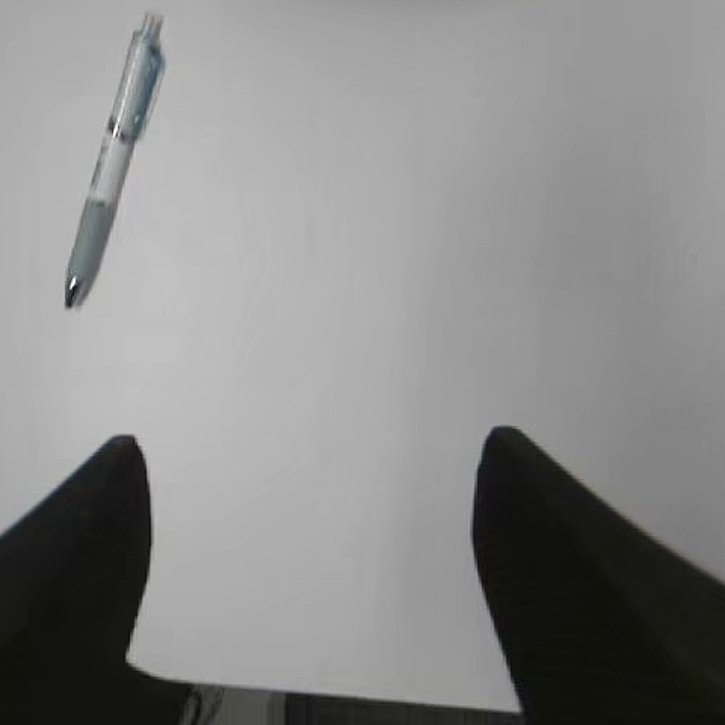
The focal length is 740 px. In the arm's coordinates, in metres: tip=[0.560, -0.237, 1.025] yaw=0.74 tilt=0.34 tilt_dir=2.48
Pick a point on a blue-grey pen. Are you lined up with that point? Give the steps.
Blue-grey pen: at (112, 160)
Where the gripper would land: (334, 343)
Error right in the image ≈ -0.103 m
Error up in the image ≈ 0.086 m
Image right, in the arm's axes = (cos(yaw), sin(yaw)) = (cos(0.74), sin(0.74)) = (0.738, 0.674)
Image up, in the arm's axes = (-sin(yaw), cos(yaw)) = (-0.674, 0.738)
Move = error right × image right + error up × image up = -0.103 × (0.738, 0.674) + 0.086 × (-0.674, 0.738) = (-0.134, -0.006) m
New position = tip + move = (0.560, -0.237) + (-0.134, -0.006) = (0.426, -0.243) m
Length of the move = √((-0.134)² + (-0.006)²) = 0.134 m
Lined up (within 0.02 m)? 0.134 ≥ 0.02, so no
